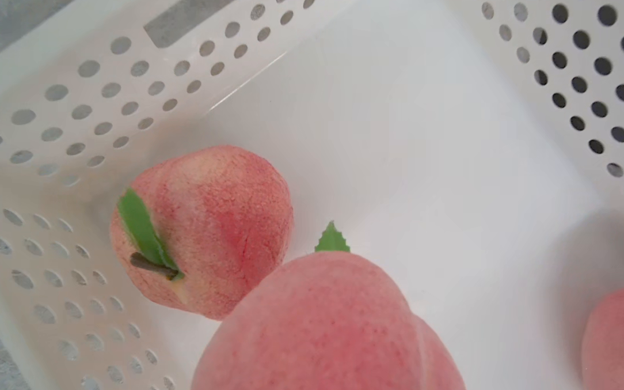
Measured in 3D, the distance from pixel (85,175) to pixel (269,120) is 9.1 centimeters.
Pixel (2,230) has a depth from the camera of 15.5 centimeters.
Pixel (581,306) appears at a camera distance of 19.0 centimeters.
